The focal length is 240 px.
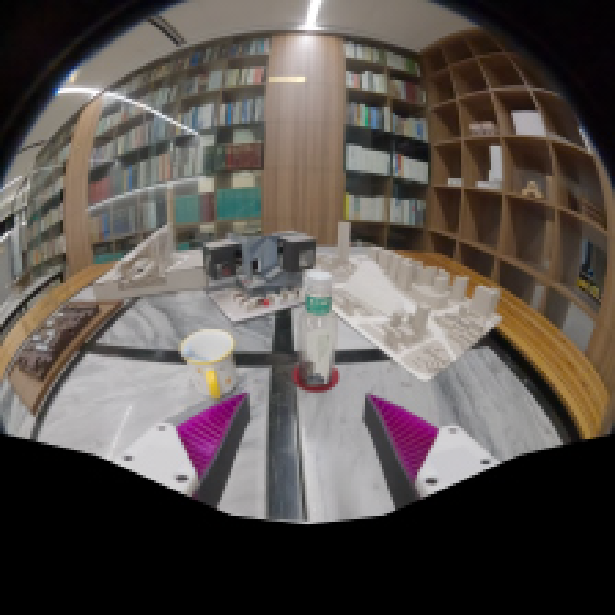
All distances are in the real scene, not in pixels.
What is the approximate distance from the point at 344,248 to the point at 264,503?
1.07 metres

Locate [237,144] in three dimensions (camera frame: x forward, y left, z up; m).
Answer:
(1.780, 0.654, 1.509)

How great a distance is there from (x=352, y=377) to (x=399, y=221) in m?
2.23

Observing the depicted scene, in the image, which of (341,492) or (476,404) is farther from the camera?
(476,404)

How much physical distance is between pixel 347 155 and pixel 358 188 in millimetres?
475

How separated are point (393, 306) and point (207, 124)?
2.32 metres

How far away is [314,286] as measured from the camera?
0.35 meters

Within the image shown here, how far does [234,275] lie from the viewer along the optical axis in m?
0.71

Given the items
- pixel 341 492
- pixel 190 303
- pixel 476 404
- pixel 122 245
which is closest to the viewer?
pixel 341 492

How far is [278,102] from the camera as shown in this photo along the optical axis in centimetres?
160.6

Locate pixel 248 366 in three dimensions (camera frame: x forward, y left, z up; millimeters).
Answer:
(478, 123, -124)

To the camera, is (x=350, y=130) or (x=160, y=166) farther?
(x=350, y=130)

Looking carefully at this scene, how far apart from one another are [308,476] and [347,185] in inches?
100.51

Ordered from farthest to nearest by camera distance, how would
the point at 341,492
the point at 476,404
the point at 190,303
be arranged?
the point at 190,303
the point at 476,404
the point at 341,492

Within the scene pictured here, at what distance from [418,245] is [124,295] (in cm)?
275.3

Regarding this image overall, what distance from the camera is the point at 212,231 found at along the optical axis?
2293mm

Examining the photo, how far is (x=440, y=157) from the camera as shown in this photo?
6.153 ft

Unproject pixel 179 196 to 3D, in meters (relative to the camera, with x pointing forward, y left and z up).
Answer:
(1.936, 1.262, 1.088)

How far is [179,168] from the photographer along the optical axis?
1796mm

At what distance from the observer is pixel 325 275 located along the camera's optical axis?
1.176ft

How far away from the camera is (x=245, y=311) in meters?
0.68

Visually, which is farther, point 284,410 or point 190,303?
point 190,303

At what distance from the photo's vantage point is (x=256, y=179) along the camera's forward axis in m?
2.01
